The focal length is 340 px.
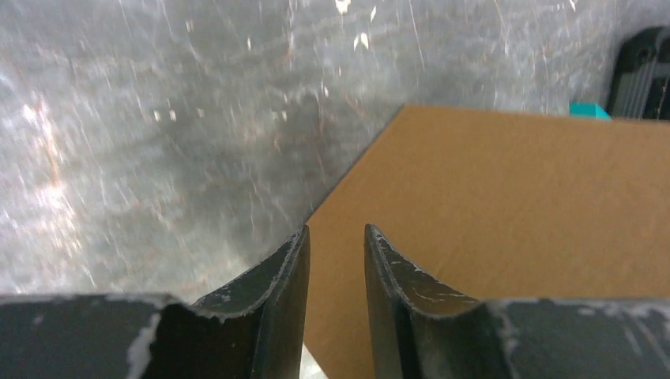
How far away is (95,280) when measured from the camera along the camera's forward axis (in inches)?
6.94

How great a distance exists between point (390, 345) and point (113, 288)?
6.82 inches

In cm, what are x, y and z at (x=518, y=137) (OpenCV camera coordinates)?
(9.4, -2.8, 17.9)

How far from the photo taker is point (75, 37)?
149 millimetres

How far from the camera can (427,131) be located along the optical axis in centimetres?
22.0

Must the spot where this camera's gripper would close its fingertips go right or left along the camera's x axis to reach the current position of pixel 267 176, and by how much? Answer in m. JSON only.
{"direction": "left", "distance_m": 0.043}

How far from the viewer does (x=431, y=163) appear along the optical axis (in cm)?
19.9

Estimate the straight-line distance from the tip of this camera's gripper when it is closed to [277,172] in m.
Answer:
0.079

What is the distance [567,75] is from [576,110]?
3.8 cm

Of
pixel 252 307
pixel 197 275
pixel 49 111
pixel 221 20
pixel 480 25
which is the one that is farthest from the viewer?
pixel 480 25

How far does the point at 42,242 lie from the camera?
0.528 feet

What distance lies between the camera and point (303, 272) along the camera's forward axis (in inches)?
4.52

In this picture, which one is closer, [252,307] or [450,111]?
[252,307]

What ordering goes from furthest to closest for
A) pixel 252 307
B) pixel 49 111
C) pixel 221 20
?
pixel 221 20 > pixel 49 111 > pixel 252 307

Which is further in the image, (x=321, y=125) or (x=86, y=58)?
(x=321, y=125)

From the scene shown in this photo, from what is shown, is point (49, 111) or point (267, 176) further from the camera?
point (267, 176)

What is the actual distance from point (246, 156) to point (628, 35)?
449 mm

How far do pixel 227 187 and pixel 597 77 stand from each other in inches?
16.05

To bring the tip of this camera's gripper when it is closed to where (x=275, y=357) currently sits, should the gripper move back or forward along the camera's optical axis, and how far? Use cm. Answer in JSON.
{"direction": "back", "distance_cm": 8.1}

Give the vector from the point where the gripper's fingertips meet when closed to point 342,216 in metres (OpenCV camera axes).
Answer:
(0.003, -0.002, 0.061)

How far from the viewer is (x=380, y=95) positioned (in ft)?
0.773

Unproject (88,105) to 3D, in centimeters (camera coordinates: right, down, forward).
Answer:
(-11.7, -3.9, 15.7)

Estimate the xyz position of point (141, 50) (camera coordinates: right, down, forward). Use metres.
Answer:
(-0.095, -0.067, 0.162)

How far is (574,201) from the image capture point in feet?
0.473

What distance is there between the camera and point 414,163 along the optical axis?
207 mm

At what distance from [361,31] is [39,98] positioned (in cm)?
17.2

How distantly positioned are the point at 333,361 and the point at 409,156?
0.124 meters
